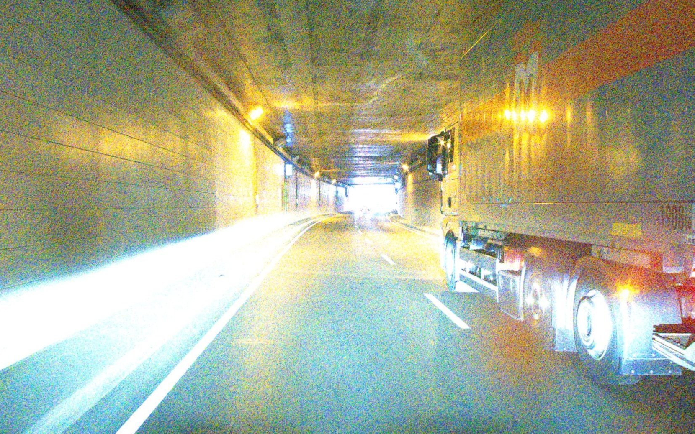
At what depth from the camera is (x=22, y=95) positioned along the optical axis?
5574 millimetres

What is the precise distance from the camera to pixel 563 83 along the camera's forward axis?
6496 mm

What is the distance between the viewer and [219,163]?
1597 cm

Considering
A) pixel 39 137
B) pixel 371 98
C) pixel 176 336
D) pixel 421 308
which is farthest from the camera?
pixel 371 98

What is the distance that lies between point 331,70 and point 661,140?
12.3 metres

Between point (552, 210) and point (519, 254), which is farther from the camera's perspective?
point (519, 254)

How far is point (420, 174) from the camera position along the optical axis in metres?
47.8

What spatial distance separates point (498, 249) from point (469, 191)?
41.5 inches

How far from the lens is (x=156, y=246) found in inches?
395

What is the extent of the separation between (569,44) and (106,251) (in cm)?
542

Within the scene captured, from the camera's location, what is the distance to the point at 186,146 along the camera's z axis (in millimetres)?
12286

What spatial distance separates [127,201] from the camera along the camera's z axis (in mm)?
8552

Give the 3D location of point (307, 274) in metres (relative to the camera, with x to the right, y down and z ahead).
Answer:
(-0.85, 1.17, 14.46)

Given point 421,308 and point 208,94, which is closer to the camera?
point 421,308

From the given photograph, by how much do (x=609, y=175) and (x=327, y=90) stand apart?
14.3m

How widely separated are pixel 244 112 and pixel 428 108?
6.45m

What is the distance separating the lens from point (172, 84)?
444 inches

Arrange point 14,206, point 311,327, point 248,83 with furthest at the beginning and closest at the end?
point 248,83
point 311,327
point 14,206

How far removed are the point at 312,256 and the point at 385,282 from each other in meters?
6.45

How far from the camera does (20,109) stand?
559cm

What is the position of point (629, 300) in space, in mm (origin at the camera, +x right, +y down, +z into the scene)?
(2229, 632, 5374)

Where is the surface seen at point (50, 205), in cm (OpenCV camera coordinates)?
(-273, -10, 618)

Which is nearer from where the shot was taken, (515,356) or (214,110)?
(515,356)
